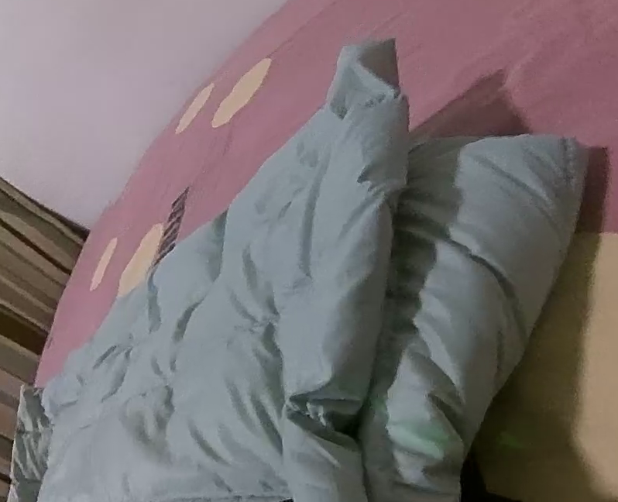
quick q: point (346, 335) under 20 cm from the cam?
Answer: yep
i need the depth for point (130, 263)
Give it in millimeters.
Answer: 542 mm
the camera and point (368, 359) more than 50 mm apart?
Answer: yep
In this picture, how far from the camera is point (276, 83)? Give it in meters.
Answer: 0.475 m
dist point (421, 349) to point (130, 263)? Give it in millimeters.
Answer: 505 mm
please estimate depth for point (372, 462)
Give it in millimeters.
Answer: 87 mm
